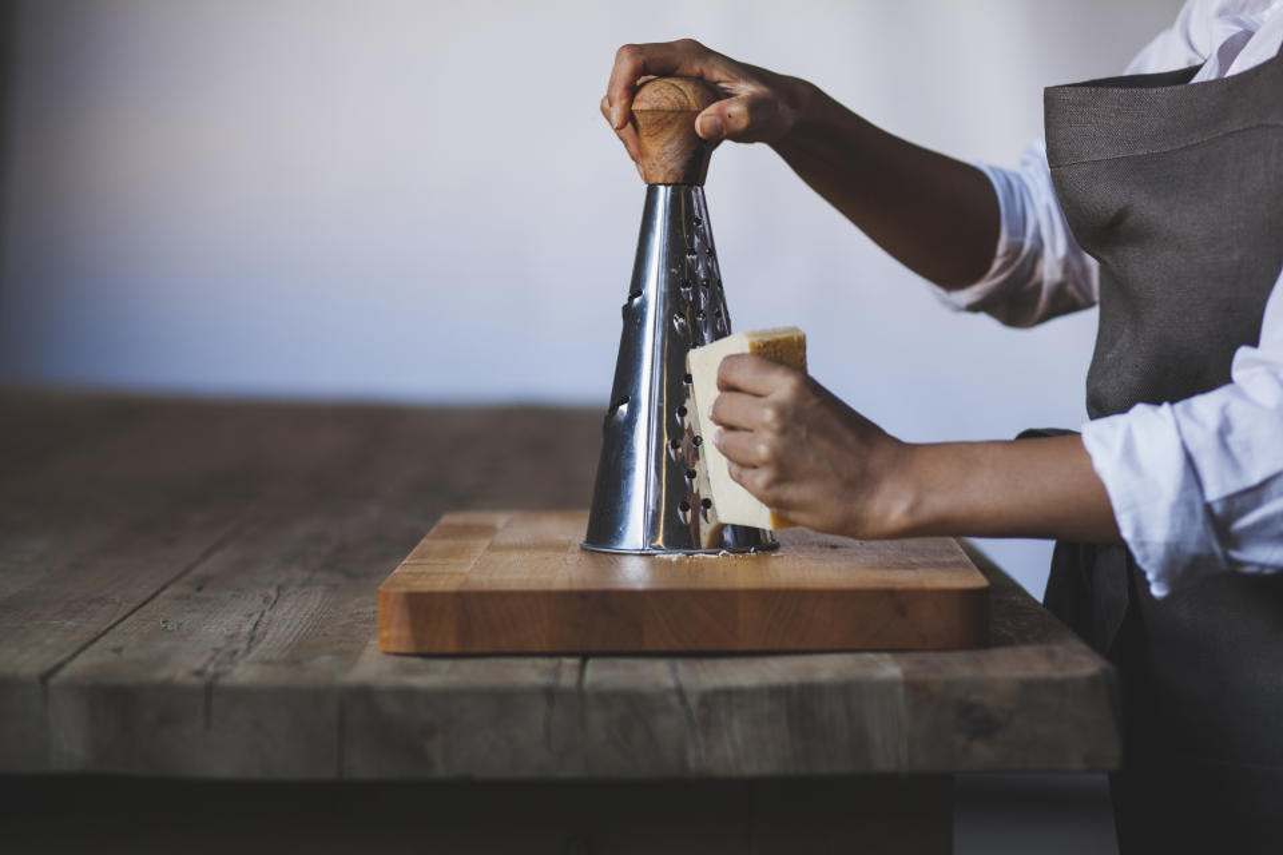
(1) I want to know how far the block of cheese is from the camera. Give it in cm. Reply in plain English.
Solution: 103.5 centimeters or so.
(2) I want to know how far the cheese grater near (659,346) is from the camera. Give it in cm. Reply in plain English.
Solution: 114.3 centimeters or so.
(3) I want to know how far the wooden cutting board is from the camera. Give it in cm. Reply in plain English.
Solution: 97.8 centimeters or so.
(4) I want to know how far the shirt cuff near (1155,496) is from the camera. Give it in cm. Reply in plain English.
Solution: 92.6 centimeters or so.
